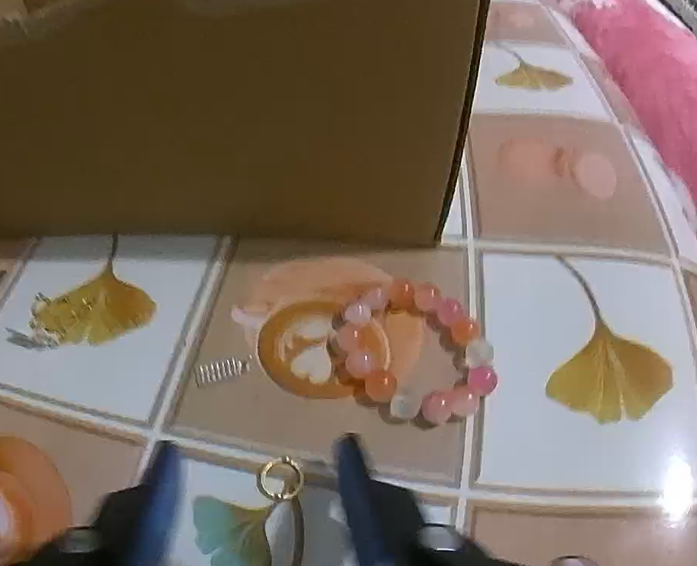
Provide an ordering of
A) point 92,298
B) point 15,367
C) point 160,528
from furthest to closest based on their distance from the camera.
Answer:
point 92,298
point 15,367
point 160,528

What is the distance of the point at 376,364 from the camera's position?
0.150 meters

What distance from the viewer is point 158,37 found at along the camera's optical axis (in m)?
0.114

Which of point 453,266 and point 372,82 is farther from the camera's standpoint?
point 453,266

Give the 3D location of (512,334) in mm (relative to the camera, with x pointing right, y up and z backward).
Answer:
(58, -16, -159)

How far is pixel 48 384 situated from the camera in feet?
0.460

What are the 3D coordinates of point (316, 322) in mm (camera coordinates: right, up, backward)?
(-11, -14, -162)

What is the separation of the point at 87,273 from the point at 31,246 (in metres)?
0.042

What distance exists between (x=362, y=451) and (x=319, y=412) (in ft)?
0.103

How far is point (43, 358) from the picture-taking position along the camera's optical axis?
14.7cm

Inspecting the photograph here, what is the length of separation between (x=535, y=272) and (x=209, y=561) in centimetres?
15.2

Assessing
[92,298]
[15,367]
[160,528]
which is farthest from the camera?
[92,298]

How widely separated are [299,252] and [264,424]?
0.232 feet

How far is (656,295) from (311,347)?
0.460 feet

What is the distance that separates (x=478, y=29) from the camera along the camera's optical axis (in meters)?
0.113

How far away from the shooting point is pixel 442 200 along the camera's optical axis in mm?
166

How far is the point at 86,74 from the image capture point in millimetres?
121

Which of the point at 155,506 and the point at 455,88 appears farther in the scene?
the point at 455,88

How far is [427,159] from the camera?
0.151 metres

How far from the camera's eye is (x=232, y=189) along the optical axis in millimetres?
165

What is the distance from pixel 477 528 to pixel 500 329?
2.71 inches

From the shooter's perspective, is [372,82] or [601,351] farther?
[601,351]

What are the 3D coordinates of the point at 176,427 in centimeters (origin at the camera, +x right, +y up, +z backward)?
(-5.3, -4.5, -13.5)
